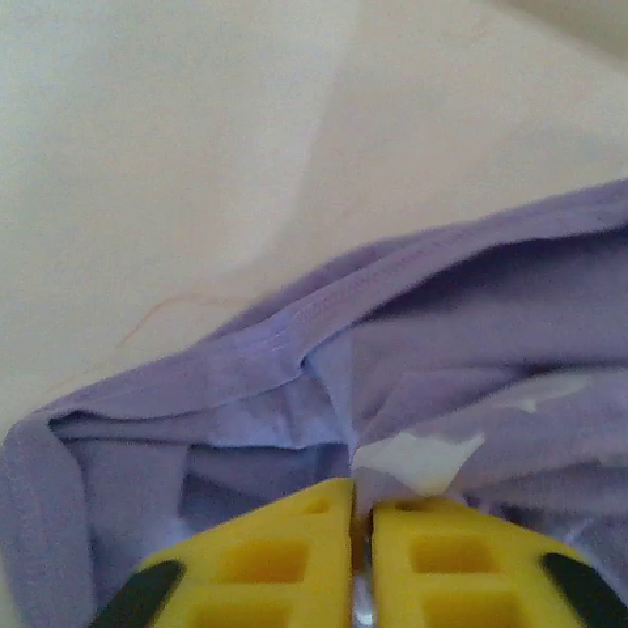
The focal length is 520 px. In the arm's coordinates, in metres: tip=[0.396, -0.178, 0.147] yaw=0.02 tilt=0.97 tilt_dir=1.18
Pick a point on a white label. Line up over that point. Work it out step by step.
White label: pixel (418, 458)
Spot straight below the gripper: (203, 521)
Error right in the image ≈ 0.003 m
Error up in the image ≈ 0.007 m
Image right, in the arm's axes = (cos(yaw), sin(yaw)) = (cos(0.02), sin(0.02)) = (1.000, 0.020)
Image up, in the arm's axes = (-sin(yaw), cos(yaw)) = (-0.020, 1.000)
Move = error right × image right + error up × image up = 0.003 × (1.000, 0.020) + 0.007 × (-0.020, 1.000) = (0.003, 0.007) m
New position = tip + move = (0.396, -0.178) + (0.003, 0.007) = (0.399, -0.171) m
Length of the move = √(0.003² + 0.007²) = 0.008 m
Lined up to begin with (within 0.02 m)? 0.008 < 0.02, so yes
